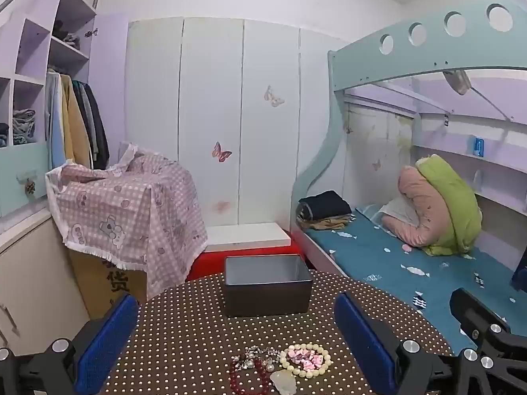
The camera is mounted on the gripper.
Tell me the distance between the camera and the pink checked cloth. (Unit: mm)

818

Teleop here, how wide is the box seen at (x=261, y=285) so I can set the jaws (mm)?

141

